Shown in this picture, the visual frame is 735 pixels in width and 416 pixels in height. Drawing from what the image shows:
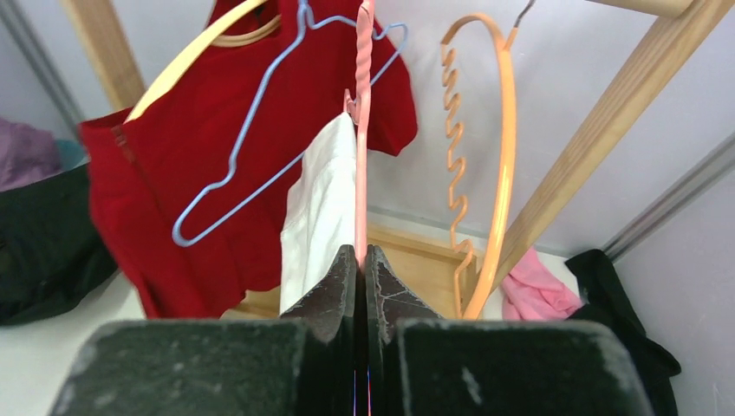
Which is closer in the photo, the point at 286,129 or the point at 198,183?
the point at 198,183

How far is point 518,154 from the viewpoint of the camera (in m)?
0.67

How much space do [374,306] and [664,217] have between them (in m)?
0.81

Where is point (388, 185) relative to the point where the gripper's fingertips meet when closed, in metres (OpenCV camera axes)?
(0.050, -0.068, 0.641)

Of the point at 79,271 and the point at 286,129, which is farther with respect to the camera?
the point at 79,271

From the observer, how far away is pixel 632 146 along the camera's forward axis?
2.003 ft

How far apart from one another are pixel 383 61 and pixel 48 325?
2.195 ft

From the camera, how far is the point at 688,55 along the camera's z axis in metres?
0.28

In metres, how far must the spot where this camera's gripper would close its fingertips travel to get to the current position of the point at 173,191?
0.23

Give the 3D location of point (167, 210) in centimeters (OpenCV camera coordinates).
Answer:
(-16.7, 0.1, 31.4)

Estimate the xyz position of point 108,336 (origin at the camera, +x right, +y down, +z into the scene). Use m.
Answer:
(-0.023, 0.012, 0.034)

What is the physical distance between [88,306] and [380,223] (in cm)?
55.2

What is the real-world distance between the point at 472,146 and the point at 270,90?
1.444 ft

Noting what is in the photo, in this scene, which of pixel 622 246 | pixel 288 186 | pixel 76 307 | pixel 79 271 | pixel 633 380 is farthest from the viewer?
pixel 622 246

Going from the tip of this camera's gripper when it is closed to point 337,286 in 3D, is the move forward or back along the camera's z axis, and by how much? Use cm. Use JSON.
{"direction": "back", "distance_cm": 5.2}

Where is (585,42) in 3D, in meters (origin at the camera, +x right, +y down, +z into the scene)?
(0.304, -0.230, 0.512)

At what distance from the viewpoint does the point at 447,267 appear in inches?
29.88

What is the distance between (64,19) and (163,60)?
170 mm

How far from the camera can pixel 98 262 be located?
593mm

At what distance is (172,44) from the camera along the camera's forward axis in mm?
642

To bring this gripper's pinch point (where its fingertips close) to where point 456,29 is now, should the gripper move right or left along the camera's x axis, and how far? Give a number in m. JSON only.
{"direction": "right", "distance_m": 0.130}

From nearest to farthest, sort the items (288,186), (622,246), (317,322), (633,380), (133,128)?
(633,380)
(317,322)
(133,128)
(288,186)
(622,246)

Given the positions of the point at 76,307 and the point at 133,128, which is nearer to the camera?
the point at 133,128

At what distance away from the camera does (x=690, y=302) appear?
1.948 ft

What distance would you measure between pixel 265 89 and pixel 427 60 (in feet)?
1.07

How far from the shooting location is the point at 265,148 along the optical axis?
375 mm

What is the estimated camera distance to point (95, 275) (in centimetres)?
58.7
